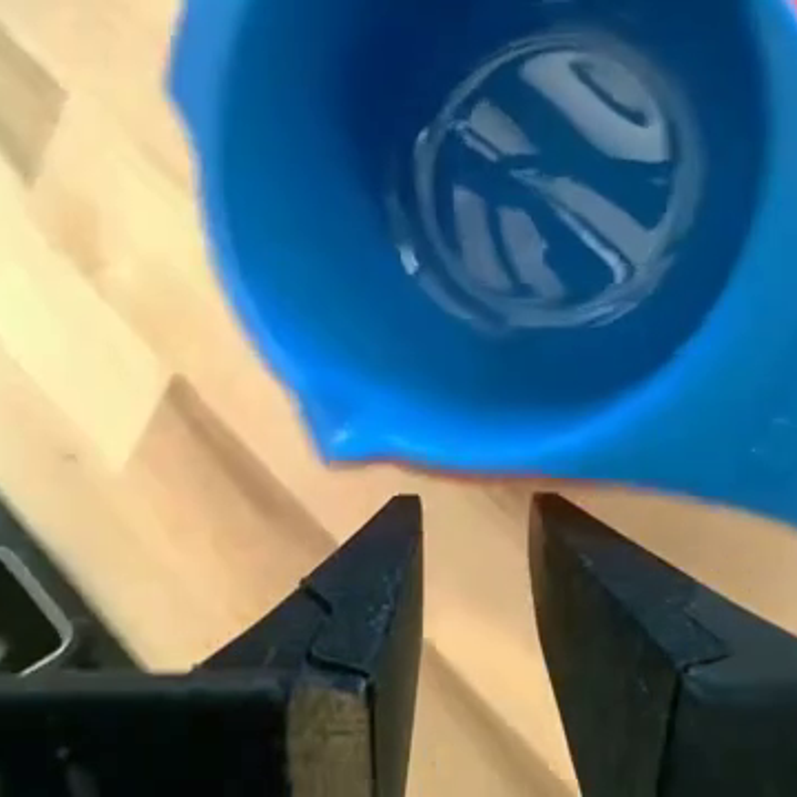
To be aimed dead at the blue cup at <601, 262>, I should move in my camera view up.
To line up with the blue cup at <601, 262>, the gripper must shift right.
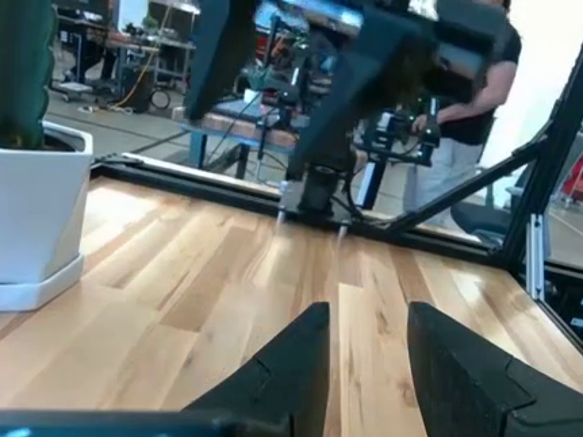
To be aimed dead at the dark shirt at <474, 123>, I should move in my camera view up.
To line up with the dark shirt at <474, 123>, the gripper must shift right.
